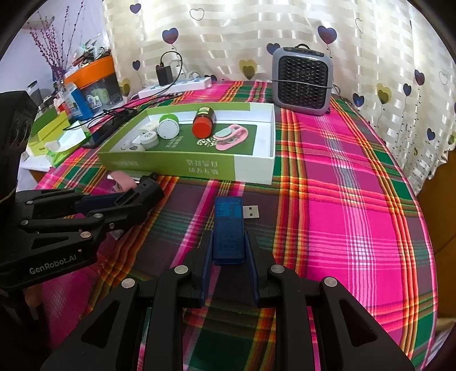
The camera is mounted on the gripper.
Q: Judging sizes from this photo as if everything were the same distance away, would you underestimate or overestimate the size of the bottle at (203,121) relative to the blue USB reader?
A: underestimate
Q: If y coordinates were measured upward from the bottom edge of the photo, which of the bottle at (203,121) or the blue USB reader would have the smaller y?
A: the blue USB reader
